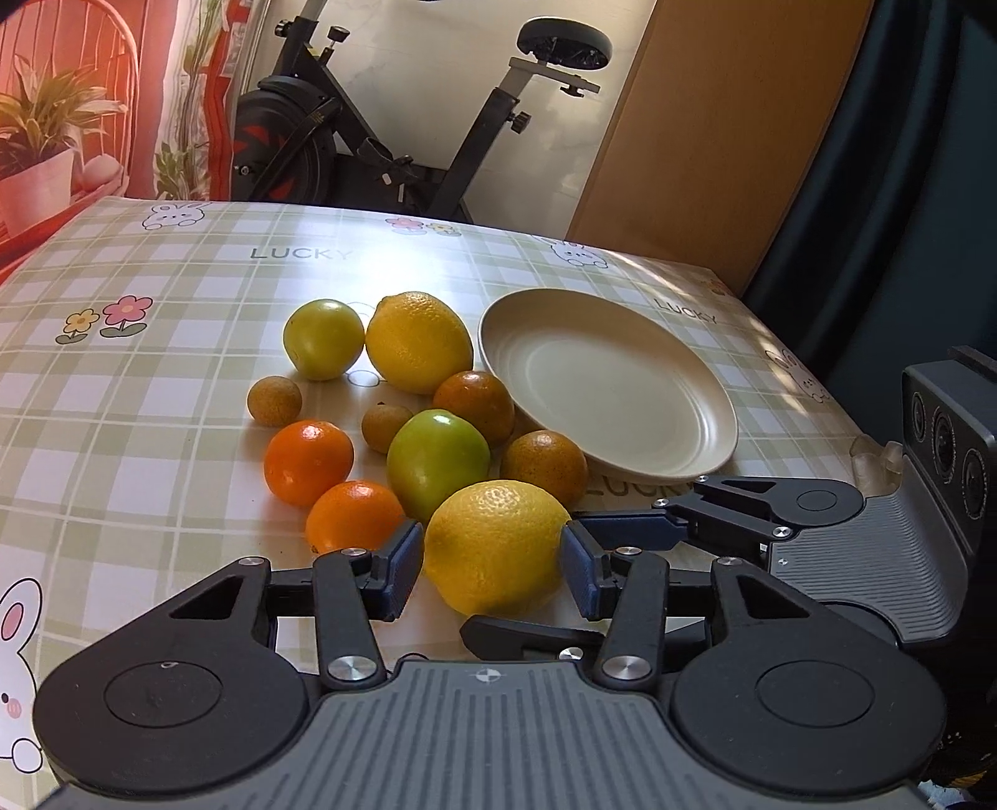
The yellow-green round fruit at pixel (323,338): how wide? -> 4.6 cm.
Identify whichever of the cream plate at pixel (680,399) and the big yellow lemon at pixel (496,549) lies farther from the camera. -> The cream plate.
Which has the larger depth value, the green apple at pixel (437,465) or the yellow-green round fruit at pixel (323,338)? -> The yellow-green round fruit.
